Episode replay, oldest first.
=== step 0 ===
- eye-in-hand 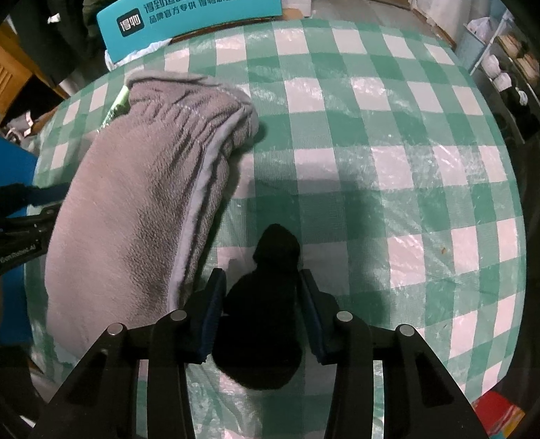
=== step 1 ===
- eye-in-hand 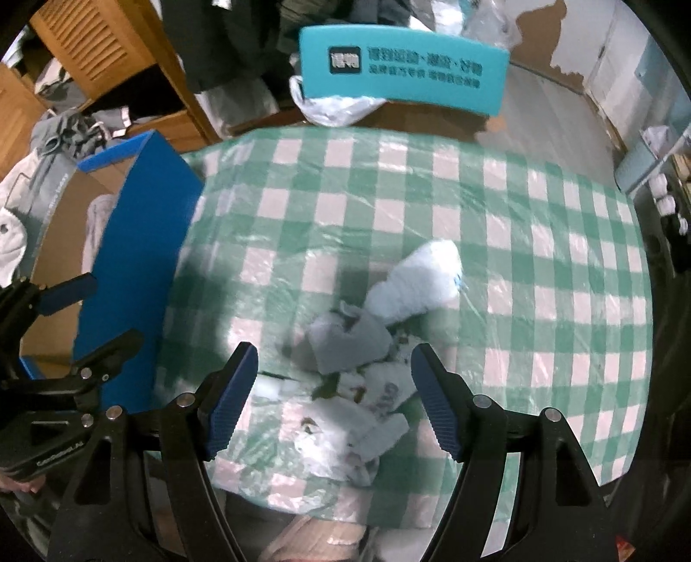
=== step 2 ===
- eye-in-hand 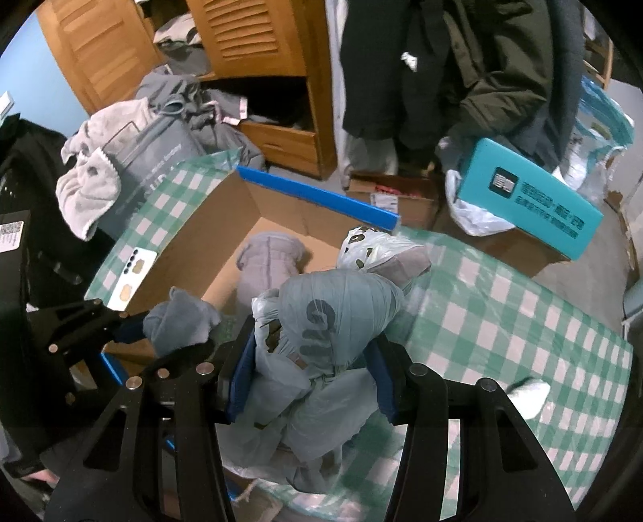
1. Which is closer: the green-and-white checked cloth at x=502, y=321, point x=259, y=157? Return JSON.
{"value": "green-and-white checked cloth at x=502, y=321"}
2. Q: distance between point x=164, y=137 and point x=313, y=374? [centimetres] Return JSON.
{"value_cm": 60.6}
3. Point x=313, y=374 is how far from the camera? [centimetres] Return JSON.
{"value_cm": 8.8}
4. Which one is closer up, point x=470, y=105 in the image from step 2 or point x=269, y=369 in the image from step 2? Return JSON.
{"value": "point x=269, y=369 in the image from step 2"}
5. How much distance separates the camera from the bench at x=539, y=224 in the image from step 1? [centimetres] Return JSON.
{"value_cm": 22.9}
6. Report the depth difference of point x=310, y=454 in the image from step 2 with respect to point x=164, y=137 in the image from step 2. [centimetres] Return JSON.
{"value_cm": -37.0}
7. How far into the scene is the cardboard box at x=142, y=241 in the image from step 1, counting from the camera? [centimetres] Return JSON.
{"value_cm": 20.8}
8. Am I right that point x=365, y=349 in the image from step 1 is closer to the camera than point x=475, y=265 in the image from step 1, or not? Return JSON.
{"value": true}
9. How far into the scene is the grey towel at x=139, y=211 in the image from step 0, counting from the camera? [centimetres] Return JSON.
{"value_cm": 8.8}
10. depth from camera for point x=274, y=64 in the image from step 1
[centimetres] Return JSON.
{"value_cm": 40.0}
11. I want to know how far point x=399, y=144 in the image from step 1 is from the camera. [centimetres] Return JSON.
{"value_cm": 26.2}
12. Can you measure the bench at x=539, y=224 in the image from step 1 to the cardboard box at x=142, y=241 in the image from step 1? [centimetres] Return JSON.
{"value_cm": 41.7}
